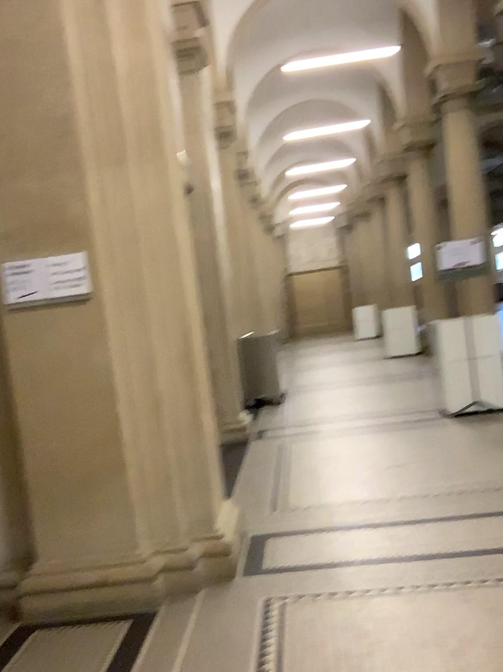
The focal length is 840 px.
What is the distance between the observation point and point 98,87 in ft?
14.2

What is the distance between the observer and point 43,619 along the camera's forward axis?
411 centimetres

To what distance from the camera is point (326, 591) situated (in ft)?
13.5

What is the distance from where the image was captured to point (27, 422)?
4.22m

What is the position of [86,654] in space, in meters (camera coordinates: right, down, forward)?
(-0.73, 1.41, 3.63)

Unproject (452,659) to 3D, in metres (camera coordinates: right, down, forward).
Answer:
(0.77, 1.24, 3.20)

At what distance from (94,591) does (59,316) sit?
1406mm

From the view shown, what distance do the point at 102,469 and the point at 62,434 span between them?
0.27m

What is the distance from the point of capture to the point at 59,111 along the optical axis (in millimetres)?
4196

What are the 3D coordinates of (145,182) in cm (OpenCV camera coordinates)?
(-56, -81, 449)

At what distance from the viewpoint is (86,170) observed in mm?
4233

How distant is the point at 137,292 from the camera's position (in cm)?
440

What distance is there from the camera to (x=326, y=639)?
3.53m

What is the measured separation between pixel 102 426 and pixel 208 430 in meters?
0.78

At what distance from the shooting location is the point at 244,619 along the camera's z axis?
12.7 ft
